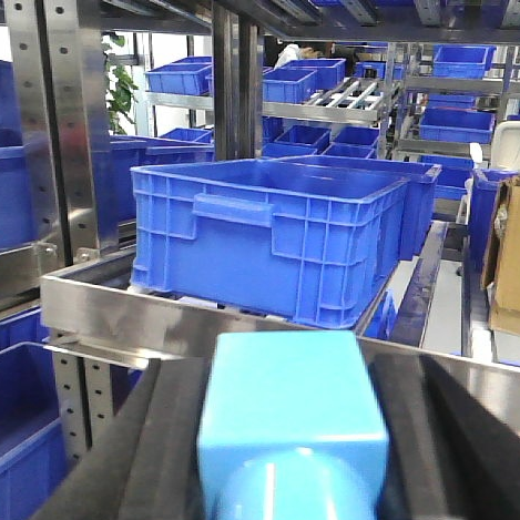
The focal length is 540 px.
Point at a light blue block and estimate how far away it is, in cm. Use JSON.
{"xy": [293, 437], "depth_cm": 8.2}
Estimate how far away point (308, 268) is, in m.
0.653
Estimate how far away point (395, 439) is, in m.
0.087
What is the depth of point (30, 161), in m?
0.771
